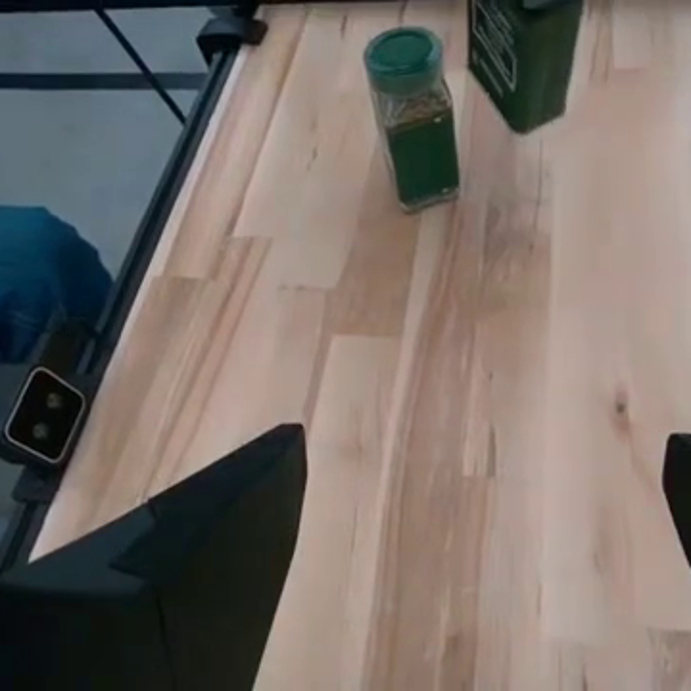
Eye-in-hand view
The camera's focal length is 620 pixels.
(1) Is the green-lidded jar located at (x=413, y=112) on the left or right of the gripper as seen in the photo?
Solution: To bring the tool in line with the green-lidded jar located at (x=413, y=112), nudge it left.
